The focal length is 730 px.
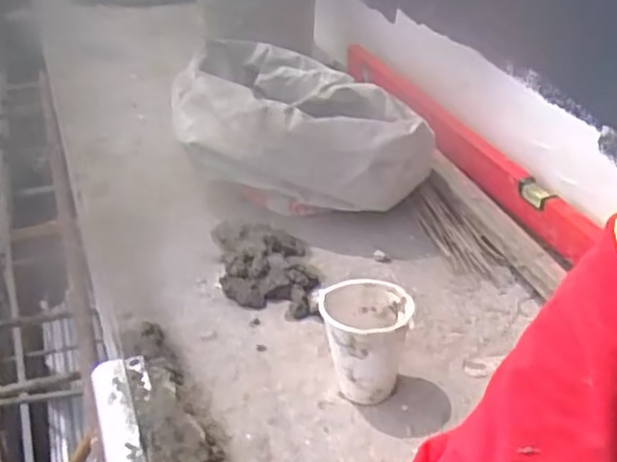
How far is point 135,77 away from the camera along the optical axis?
4.256ft

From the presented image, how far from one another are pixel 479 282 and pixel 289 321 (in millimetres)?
210

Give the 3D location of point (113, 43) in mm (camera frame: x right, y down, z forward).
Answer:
(-396, -382, 1496)

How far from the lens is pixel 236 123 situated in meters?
0.839

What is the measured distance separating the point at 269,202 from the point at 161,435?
0.386 meters

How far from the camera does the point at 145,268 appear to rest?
831 mm

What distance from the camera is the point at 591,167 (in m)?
0.744

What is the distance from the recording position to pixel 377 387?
621 millimetres

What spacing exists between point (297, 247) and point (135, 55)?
0.752 m

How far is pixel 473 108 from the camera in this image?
3.052 feet

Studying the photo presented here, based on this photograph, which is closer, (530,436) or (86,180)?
(530,436)

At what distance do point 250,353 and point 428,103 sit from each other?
0.432 metres

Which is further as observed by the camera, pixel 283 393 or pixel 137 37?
pixel 137 37

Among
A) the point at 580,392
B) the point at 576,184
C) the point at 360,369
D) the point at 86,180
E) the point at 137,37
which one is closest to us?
the point at 580,392

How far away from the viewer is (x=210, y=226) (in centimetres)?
89.4

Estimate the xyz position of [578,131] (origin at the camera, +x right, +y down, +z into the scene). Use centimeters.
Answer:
(29.0, -10.7, 76.4)

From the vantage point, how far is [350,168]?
2.660 feet

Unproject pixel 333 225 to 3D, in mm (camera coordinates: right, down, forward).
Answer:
(30, -7, 885)

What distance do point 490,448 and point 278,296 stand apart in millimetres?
436

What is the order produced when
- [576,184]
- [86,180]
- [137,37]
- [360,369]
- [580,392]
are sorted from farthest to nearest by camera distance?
[137,37] → [86,180] → [576,184] → [360,369] → [580,392]

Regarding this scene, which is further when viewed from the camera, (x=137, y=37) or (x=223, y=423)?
(x=137, y=37)

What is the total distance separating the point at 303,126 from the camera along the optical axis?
31.75 inches

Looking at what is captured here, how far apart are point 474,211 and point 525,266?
107 millimetres
